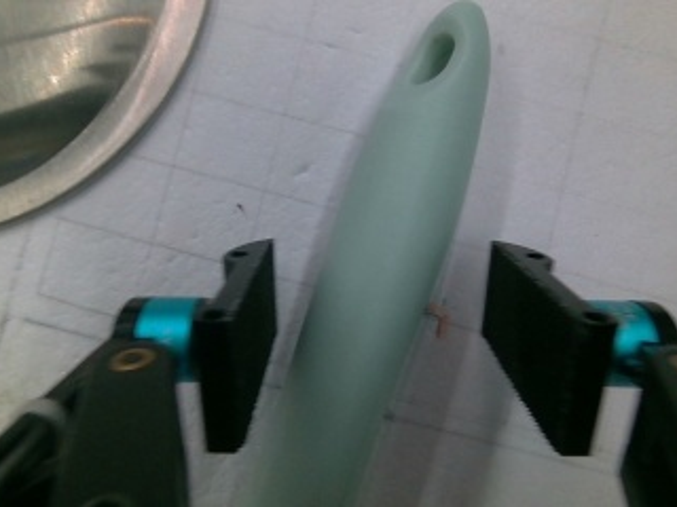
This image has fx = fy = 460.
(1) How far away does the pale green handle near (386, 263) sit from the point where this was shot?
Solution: I'd say 9.3 cm.
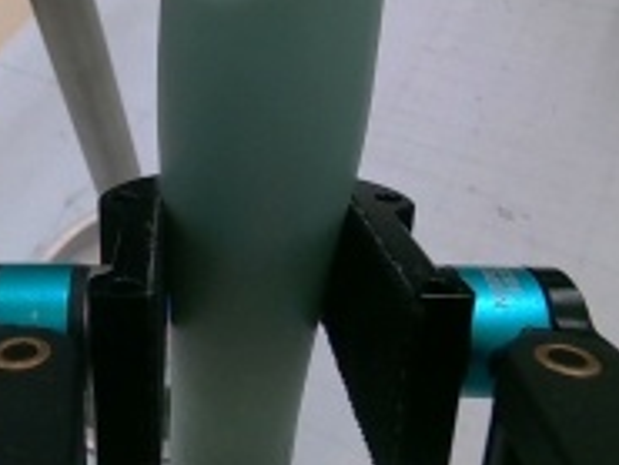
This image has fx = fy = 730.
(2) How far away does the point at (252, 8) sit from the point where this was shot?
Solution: I'd say 7.6 cm.
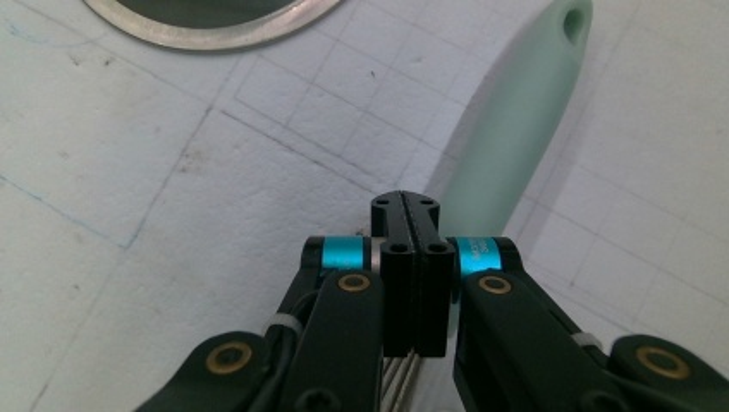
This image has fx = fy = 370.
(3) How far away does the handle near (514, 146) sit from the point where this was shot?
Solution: I'd say 12.7 cm.
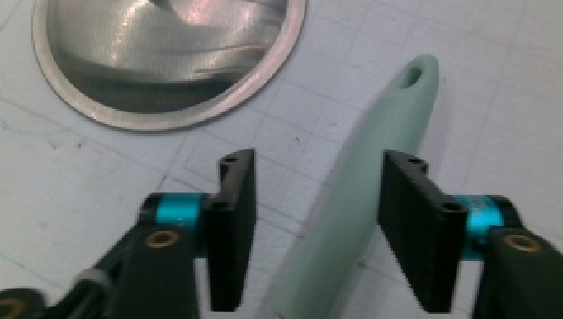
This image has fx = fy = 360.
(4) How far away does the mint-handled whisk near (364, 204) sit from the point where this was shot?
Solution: I'd say 14.3 cm.
